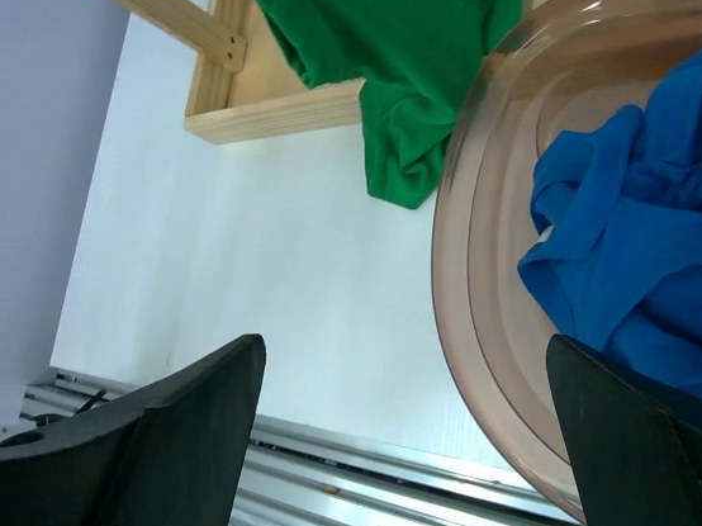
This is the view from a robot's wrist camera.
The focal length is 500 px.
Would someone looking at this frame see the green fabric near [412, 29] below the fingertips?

No.

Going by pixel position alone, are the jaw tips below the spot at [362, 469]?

No.

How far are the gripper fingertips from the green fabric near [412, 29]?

About 24.2 cm.

